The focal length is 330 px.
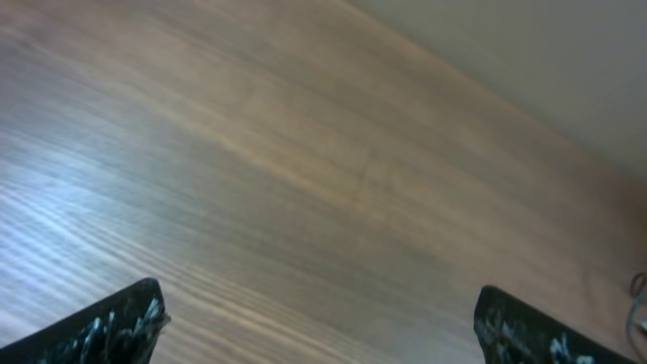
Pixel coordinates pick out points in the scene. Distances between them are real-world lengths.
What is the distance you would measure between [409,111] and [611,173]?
0.488m

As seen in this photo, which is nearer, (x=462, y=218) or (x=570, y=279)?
(x=462, y=218)

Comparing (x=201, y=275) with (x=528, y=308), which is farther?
(x=201, y=275)

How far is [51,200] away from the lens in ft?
0.856

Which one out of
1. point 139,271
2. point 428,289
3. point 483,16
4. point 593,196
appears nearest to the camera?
point 139,271

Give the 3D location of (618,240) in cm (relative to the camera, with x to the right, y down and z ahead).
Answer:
(50.3, 9.8, 55.5)

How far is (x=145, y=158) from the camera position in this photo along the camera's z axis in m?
0.306

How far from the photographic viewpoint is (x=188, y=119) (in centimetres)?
34.2

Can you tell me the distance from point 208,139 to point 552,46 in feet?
1.846

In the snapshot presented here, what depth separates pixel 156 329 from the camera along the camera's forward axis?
0.304ft

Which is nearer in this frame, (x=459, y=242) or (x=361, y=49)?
(x=459, y=242)

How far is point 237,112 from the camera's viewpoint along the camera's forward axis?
37.0 cm

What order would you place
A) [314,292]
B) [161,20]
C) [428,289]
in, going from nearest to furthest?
1. [314,292]
2. [428,289]
3. [161,20]

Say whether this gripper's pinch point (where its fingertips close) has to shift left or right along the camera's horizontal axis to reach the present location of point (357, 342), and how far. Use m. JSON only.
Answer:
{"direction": "right", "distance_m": 0.032}

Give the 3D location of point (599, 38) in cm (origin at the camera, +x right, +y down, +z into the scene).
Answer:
(43.1, -22.5, 50.7)

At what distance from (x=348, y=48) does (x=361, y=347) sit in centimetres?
41.3

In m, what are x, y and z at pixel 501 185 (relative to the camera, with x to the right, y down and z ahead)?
(0.271, 0.004, 0.497)

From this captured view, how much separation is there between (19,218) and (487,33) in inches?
25.80

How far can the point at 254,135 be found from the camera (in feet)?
1.197

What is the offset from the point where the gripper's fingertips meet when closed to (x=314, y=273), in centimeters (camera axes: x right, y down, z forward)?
(-0.8, 5.4, 22.4)

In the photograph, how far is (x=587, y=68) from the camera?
1.791ft

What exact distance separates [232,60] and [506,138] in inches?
18.31

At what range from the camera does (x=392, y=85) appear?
50.5 centimetres

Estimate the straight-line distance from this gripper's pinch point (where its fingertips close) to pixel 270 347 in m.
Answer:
0.212

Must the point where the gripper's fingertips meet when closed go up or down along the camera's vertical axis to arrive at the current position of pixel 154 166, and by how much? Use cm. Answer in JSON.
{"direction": "up", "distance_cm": 4.9}

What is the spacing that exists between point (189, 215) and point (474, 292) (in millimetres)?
328

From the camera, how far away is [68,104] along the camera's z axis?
0.986 ft
